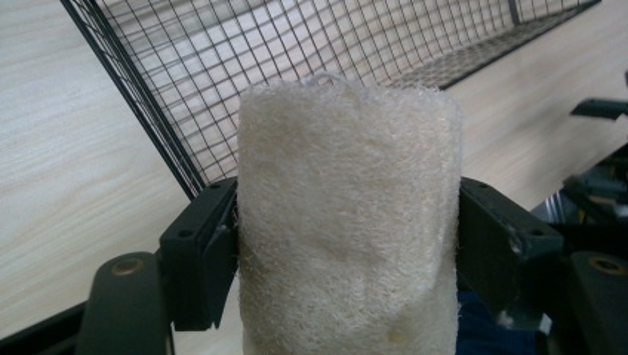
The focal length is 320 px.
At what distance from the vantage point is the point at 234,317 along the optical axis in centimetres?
27.8

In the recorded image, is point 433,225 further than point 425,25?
No

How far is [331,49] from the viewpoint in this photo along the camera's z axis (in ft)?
0.895

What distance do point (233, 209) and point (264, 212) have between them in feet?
0.048

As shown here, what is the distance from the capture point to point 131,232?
238mm

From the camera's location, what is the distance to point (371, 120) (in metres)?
0.068

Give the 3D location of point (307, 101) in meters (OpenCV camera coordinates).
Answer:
(-0.002, -0.016, 0.069)

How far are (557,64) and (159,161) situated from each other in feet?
1.439

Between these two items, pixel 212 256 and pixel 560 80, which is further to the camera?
pixel 560 80

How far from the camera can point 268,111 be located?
73mm

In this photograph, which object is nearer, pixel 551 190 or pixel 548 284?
pixel 548 284

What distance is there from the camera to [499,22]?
33.3 centimetres

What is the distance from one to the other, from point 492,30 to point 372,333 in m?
0.362

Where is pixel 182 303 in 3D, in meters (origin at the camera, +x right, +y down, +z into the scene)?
(-0.028, 0.027, 0.068)

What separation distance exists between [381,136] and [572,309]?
0.049 metres

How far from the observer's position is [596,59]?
1.297 feet

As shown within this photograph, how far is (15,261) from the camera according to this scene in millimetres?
215
